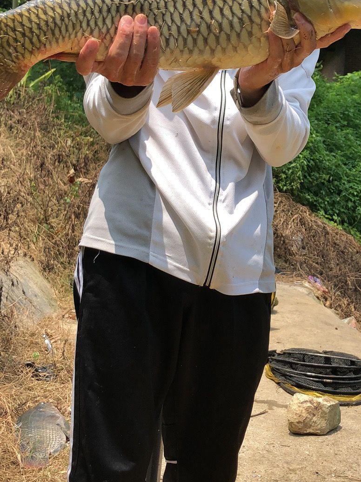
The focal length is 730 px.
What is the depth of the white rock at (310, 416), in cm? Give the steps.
Edges: (287, 414), (340, 414)
True size ≈ 31.3 cm
Size in the image = 340 - 287 = 53 px
Distance from the camera = focal length · true size / size in the image = 730 · 31.3 / 53 = 431.1 cm
